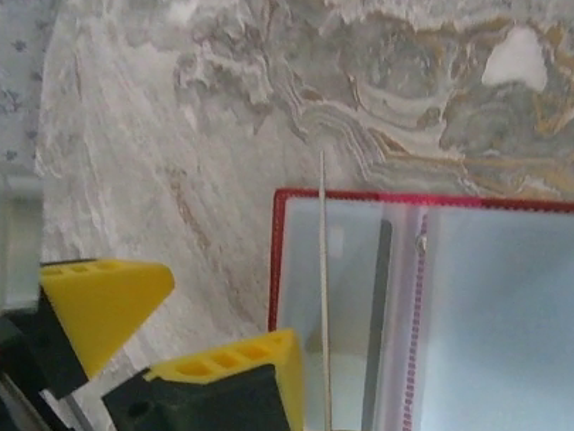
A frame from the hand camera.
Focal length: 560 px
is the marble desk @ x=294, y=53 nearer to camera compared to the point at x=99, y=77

Yes

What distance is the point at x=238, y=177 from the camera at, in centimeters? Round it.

~28 cm

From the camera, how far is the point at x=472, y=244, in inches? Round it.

~7 in

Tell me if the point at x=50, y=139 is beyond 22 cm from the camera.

Yes

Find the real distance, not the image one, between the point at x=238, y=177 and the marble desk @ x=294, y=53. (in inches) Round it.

~3 in

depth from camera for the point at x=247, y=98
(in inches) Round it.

~11 in

